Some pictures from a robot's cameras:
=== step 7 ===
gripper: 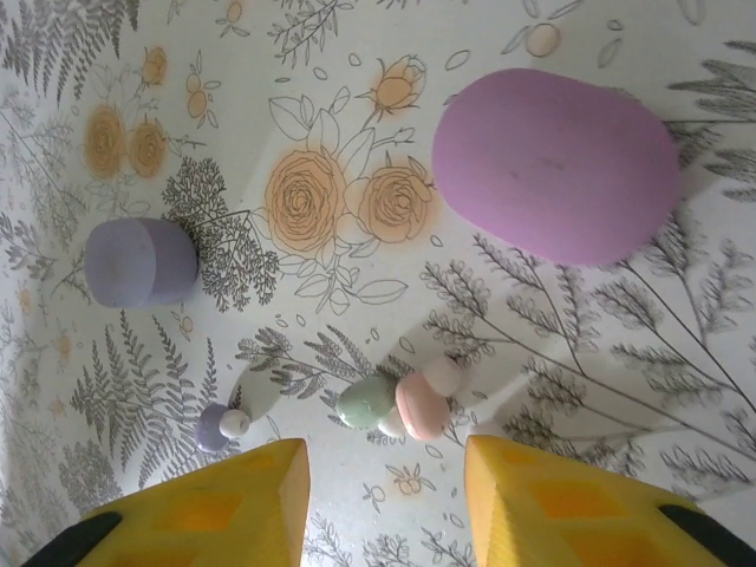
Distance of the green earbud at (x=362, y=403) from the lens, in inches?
6.1
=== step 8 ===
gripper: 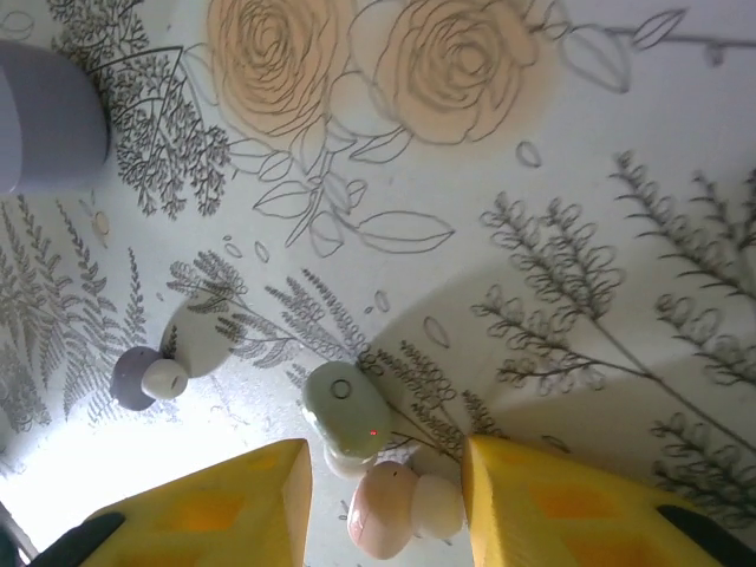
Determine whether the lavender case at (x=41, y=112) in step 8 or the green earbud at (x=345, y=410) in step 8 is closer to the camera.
green earbud
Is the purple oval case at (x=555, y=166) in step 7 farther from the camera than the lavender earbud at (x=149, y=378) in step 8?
no
